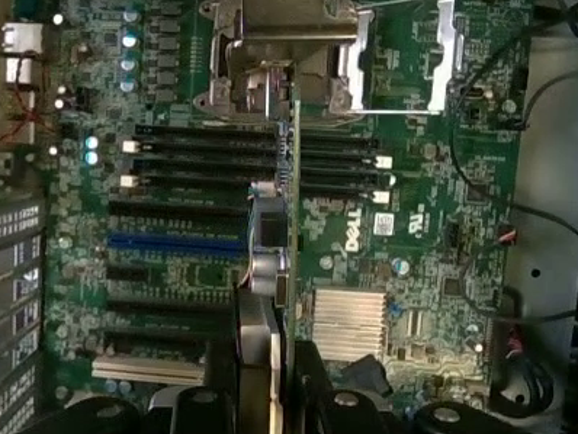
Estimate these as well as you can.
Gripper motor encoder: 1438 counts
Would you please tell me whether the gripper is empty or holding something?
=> Holding a circuit card.
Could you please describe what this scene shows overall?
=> The photo looks down into an open computer case with a green Dell circuit board inside. A gripper at the bottom edge is holding a circuit card edge-on above the board, which has rows of mostly dark slots, one blue slot and a ribbed silver heatsink. Some loose cables run along the right side.
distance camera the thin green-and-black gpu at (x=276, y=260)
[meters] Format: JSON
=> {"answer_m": 0.156}
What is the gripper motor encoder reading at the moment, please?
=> The gripper motor encoder reads 1438 counts.
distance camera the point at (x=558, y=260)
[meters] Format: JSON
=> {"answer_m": 0.376}
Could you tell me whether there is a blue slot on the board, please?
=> Yes, there is.
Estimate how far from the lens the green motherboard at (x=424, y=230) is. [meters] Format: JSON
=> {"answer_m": 0.355}
